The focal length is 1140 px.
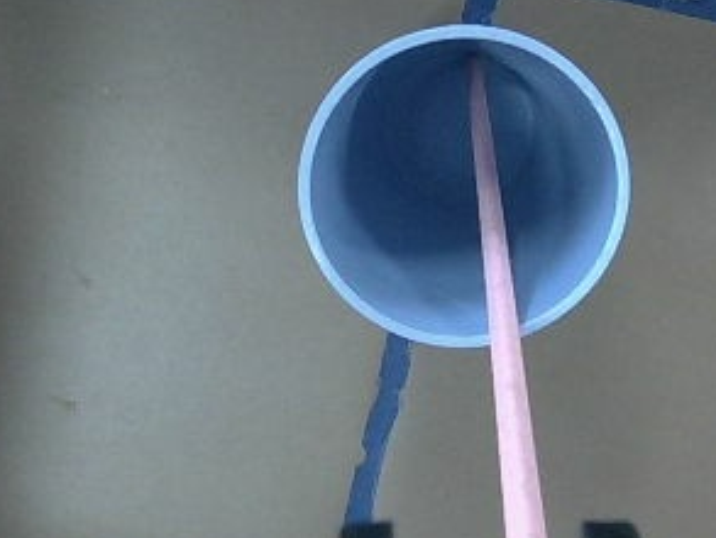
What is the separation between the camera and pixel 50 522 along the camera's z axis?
41.7 centimetres

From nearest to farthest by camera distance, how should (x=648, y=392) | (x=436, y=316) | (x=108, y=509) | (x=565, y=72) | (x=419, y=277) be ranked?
(x=565, y=72)
(x=436, y=316)
(x=419, y=277)
(x=648, y=392)
(x=108, y=509)

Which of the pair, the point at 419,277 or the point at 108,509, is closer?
the point at 419,277

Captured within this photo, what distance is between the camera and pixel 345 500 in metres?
0.405

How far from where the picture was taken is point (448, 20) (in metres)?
0.360

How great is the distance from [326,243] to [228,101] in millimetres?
111

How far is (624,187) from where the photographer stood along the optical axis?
265 mm

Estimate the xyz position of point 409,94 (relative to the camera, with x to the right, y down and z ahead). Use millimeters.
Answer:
(17, -57, 367)

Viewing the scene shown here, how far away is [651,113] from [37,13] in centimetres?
20.3

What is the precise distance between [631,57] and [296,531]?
20.0 centimetres

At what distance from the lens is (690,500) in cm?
39.5

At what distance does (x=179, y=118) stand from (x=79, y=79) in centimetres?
3.5

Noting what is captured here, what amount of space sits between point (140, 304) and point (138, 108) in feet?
0.220

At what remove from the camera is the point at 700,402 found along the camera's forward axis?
386 millimetres

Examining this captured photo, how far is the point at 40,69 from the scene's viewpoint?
0.376 metres

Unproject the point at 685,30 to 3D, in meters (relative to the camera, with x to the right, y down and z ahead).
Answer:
(0.105, -0.076, 0.355)

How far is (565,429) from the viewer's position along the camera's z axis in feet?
1.287

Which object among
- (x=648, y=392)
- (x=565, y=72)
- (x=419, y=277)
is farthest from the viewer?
(x=648, y=392)

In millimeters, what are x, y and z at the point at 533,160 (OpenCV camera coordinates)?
(56, -35, 360)

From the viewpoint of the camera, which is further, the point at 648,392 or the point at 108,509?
the point at 108,509

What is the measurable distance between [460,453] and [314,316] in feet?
0.229

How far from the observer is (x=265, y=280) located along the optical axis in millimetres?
387

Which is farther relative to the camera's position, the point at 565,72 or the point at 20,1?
the point at 20,1
